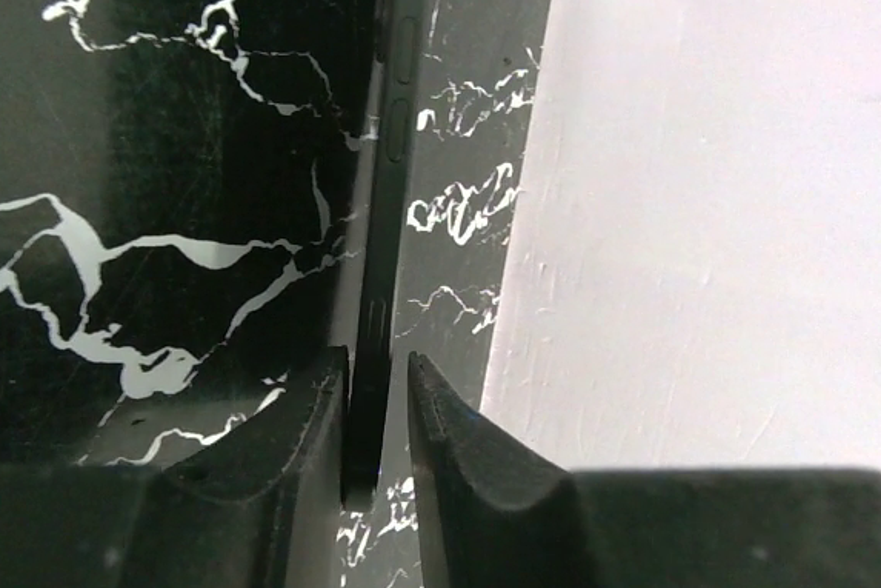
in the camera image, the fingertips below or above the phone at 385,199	Below.
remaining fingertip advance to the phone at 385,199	1.8 cm.
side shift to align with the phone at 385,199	Right 0.2 cm.
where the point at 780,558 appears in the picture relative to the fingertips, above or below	Below.
